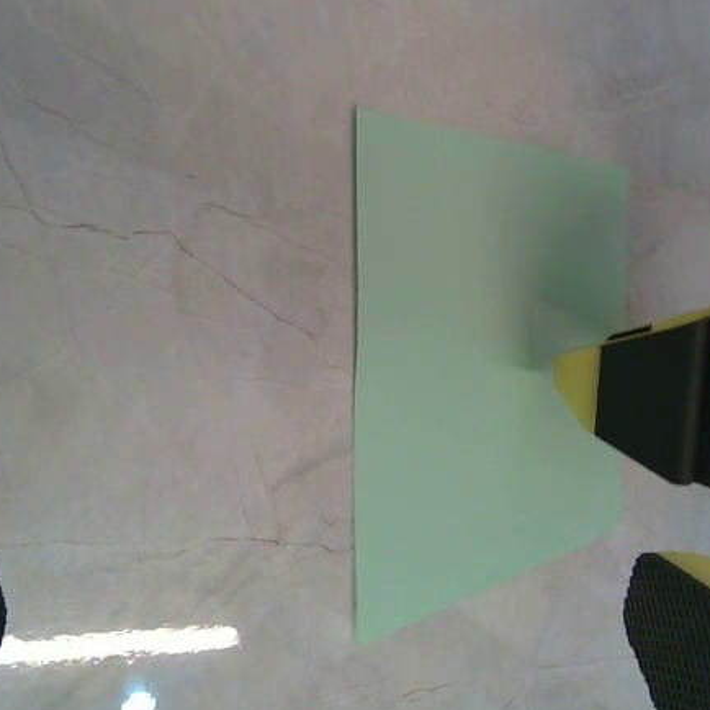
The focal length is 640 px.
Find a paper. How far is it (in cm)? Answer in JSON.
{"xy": [496, 241], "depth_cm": 26.6}
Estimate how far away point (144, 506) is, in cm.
17.8
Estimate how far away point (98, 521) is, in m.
0.170
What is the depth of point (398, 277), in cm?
23.3
